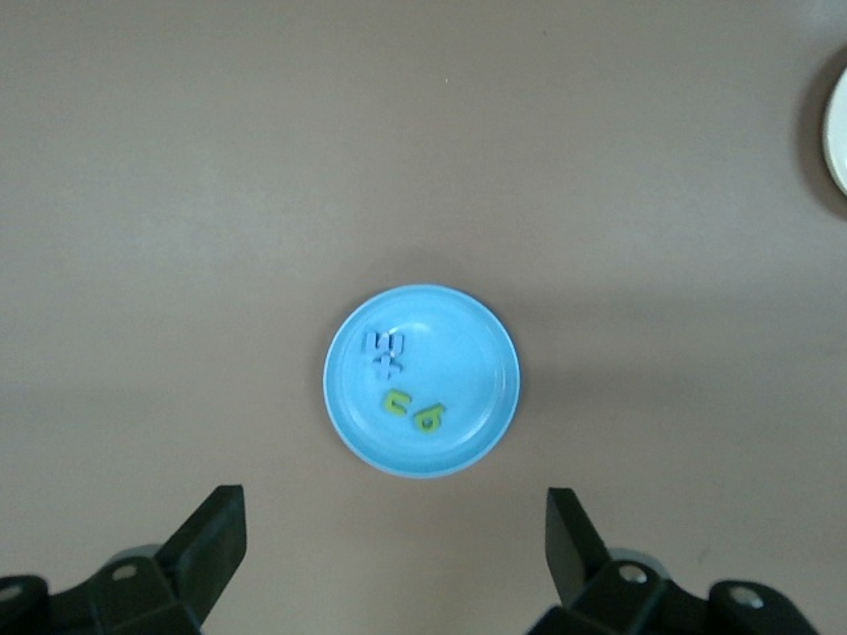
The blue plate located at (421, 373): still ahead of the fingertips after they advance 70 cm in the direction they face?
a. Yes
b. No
b
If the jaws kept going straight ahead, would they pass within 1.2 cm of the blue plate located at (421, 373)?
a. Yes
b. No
b
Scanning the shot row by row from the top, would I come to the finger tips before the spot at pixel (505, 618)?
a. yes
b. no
a
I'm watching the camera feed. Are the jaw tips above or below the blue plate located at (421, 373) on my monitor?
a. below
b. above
a
